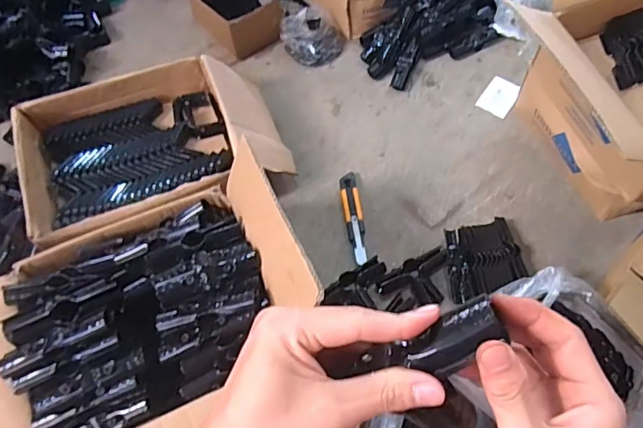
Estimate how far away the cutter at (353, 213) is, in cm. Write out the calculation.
Opposite edges: (346, 174), (361, 266)
Real size across the view ≈ 17.1 cm
Apparent size = sqrt((361 - 346)^2 + (266 - 174)^2) = 93 px
Focal length ≈ 500 px
Distance = focal length * real size / apparent size = 500 * 17.1 / 93 = 91.9 cm
